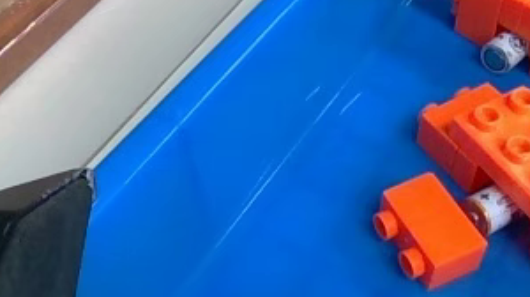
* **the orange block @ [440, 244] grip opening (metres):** 0.021
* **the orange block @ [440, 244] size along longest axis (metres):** 0.031
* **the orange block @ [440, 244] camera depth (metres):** 0.195
